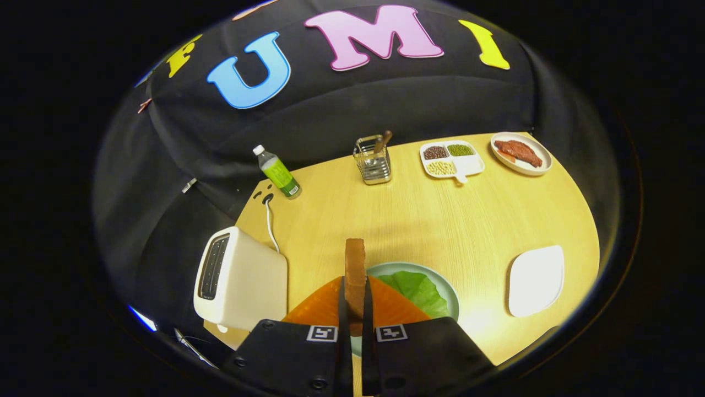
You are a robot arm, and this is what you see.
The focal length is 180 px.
### Which is further off, the spot at x=467, y=161 or the spot at x=402, y=159?
the spot at x=402, y=159

### How far into the scene is the spot at x=363, y=119, counting from the camera?
53.5 cm

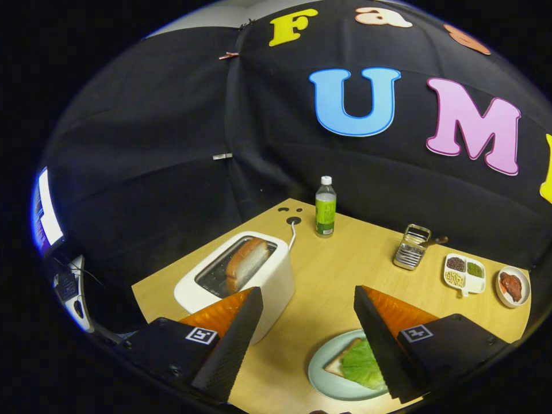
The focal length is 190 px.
### Which is further off, the spot at x=229, y=235 or the spot at x=184, y=218?
the spot at x=184, y=218

### How far into the scene is the spot at x=406, y=102, counting from the camera?
38.8 cm

